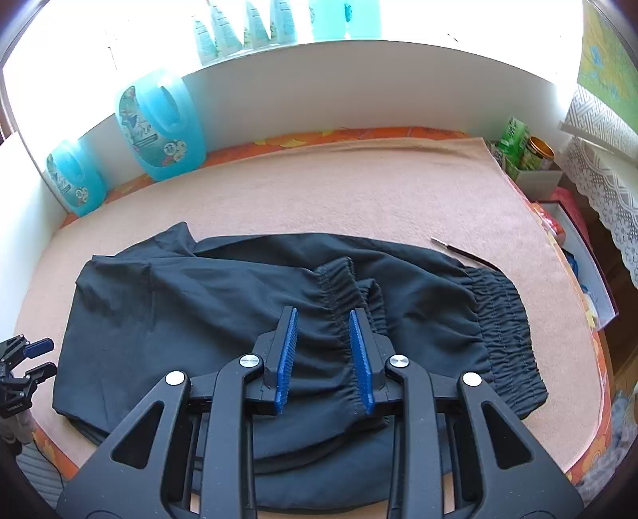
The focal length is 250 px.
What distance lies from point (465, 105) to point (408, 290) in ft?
1.499

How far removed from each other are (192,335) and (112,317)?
0.143 metres

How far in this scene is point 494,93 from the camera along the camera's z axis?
1.117 ft

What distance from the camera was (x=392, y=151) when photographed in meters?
0.370

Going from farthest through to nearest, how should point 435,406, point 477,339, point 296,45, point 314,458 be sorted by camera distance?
1. point 296,45
2. point 477,339
3. point 314,458
4. point 435,406

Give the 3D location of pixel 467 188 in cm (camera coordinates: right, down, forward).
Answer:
(21.8, -9.4, 30.6)

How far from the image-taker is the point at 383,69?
0.340 meters

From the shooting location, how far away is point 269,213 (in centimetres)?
30.5

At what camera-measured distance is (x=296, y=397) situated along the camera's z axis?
0.492 feet

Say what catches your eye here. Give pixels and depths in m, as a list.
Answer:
- drawstring (458, 251): 0.240 m
- waistband (503, 331): 0.147 m

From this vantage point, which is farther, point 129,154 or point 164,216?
point 129,154

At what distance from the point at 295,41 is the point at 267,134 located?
0.213 metres

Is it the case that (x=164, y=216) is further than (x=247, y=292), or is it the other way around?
(x=164, y=216)

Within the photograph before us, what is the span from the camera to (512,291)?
16.5 centimetres

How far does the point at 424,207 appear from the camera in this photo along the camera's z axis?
287mm

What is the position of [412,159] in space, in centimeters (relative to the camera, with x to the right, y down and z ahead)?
(14.8, -14.7, 35.3)

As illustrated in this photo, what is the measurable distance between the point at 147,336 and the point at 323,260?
19.6cm

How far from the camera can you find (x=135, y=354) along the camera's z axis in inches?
7.31
